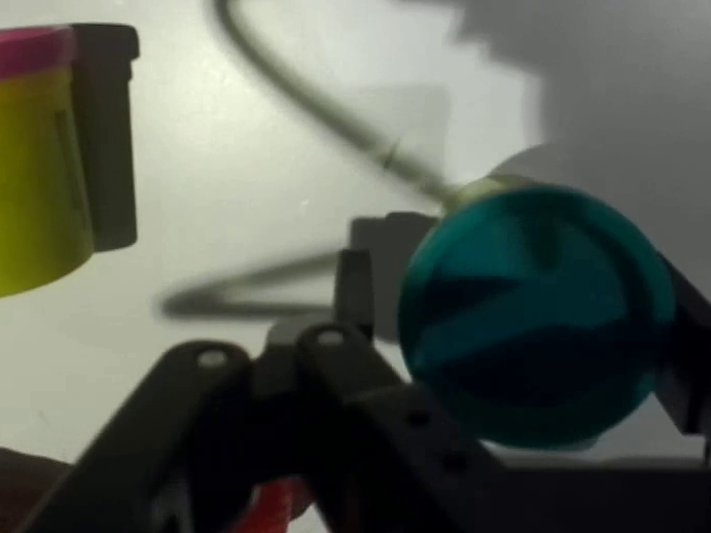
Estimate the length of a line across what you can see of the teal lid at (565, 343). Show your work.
Actual size ≈ 5.2 cm
Endpoints: (442, 220), (633, 411)
Size in the image = √((633 - 442)² + (411 - 220)²) = 270 px
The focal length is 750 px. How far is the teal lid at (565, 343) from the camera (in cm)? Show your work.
Distance = focal length × actual size / size in the image = 750 × 5.2 / 270 = 14.4 cm
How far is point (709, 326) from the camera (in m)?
0.130
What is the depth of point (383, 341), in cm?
20.1
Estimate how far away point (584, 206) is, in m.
0.143
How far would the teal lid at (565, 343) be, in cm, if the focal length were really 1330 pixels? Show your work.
Distance = focal length × actual size / size in the image = 1330 × 5.2 / 270 = 25.6 cm
